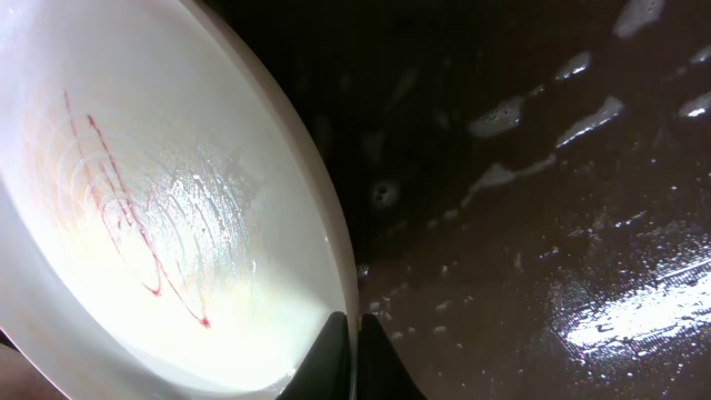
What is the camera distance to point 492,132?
7.9cm

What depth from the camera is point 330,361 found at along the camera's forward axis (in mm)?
67

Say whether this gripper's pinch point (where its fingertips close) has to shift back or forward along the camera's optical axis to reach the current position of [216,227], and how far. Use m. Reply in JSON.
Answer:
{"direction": "forward", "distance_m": 0.019}

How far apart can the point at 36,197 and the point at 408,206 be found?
15.4 cm

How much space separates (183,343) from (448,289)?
11.1 cm

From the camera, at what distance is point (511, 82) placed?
0.07 meters

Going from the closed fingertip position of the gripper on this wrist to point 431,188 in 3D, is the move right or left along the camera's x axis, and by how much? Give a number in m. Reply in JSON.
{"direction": "right", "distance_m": 0.020}

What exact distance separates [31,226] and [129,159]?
83 mm

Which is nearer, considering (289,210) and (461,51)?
(461,51)

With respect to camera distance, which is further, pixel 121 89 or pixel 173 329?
pixel 173 329

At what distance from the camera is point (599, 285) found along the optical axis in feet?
0.28

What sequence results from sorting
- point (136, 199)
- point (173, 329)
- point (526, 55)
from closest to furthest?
point (526, 55) < point (136, 199) < point (173, 329)

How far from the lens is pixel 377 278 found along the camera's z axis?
105 mm

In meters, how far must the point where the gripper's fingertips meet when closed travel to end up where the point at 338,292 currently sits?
0.01

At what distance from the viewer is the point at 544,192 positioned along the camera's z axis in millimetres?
80

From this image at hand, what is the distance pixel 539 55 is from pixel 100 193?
144mm

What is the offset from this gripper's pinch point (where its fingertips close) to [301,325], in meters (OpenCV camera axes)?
(-0.016, 0.005, 0.019)

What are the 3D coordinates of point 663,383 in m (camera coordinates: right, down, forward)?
(0.077, 0.046, 0.088)

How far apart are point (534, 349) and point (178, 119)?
0.386 feet

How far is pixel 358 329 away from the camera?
90 mm

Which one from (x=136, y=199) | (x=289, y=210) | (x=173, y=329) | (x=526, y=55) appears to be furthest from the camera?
(x=173, y=329)

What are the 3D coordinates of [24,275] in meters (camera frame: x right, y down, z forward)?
(-0.146, 0.034, 0.159)

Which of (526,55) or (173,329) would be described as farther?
(173,329)

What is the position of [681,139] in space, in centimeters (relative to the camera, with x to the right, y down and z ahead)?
(6.3, -1.1, 6.8)

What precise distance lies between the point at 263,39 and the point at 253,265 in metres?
0.07

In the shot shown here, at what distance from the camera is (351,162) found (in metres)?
0.09

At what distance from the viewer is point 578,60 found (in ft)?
0.23
